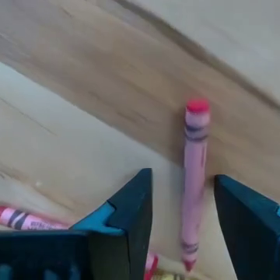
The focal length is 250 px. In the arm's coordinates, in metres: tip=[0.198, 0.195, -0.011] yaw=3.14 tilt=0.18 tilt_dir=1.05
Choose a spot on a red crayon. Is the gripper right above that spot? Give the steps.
Red crayon: pixel (192, 183)
Where the gripper would land: (190, 183)
Error right in the picture ≈ 0.001 m
Error up in the picture ≈ 0.004 m
Picture right, in the arm's axes = (cos(yaw), sin(yaw)) = (cos(3.14), sin(3.14)) = (-1.000, 0.002)
Picture up, in the arm's axes = (-sin(yaw), cos(yaw)) = (-0.002, -1.000)
Move = error right × picture right + error up × picture up = 0.001 × (-1.000, 0.002) + 0.004 × (-0.002, -1.000) = (-0.001, -0.004) m
Target = tip + move = (0.198, 0.195) + (-0.001, -0.004) = (0.197, 0.191) m
Distance to move = √((-0.001)² + (-0.004)²) = 0.004 m
Lined up (within 0.02 m)? 0.004 < 0.02, so yes
